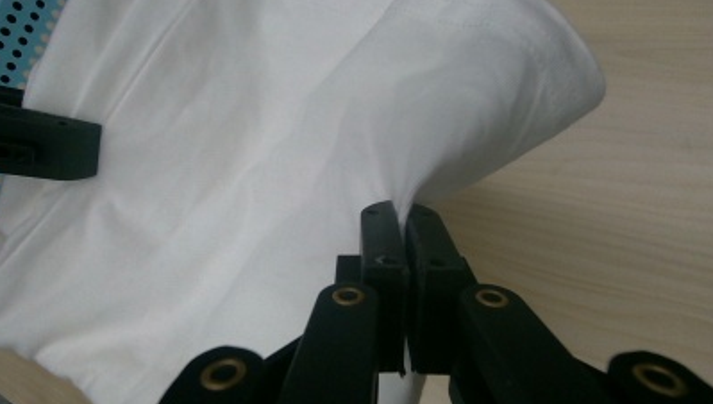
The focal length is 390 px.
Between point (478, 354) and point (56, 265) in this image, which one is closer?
point (478, 354)

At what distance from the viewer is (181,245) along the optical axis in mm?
155

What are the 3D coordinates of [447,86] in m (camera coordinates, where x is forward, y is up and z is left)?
(0.099, 0.029, -0.023)

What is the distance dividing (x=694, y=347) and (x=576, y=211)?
95 millimetres

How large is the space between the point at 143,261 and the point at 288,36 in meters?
0.108

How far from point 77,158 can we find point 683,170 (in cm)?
31.6

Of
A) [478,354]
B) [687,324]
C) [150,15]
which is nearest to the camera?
[478,354]

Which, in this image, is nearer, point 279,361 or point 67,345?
point 279,361

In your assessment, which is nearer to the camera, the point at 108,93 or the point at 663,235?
the point at 108,93

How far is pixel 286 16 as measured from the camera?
0.153m

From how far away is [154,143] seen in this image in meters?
0.156

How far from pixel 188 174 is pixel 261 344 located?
7.7cm

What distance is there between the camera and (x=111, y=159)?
15.4cm

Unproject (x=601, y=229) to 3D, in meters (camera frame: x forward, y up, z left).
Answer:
(0.244, -0.018, -0.155)

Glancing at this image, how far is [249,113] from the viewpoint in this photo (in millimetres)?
159

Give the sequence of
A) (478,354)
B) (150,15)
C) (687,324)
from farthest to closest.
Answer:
(687,324) > (150,15) > (478,354)

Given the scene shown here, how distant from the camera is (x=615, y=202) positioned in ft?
0.801

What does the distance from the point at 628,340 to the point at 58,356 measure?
29.2cm

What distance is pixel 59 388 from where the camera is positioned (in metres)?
0.370

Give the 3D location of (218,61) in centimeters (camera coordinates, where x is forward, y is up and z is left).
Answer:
(15.6, 5.6, 5.5)

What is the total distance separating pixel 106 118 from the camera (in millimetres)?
148

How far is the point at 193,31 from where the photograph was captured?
0.149 m

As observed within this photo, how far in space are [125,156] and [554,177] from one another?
248 mm
